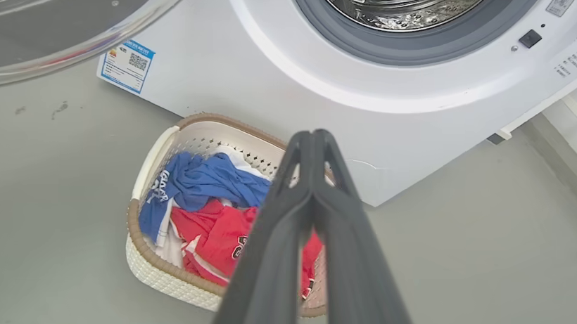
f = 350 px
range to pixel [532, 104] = 48.4 cm
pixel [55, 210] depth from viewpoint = 51.4 cm
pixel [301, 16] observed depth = 46.8 cm
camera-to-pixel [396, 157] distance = 63.2 cm
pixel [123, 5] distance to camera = 28.5 cm
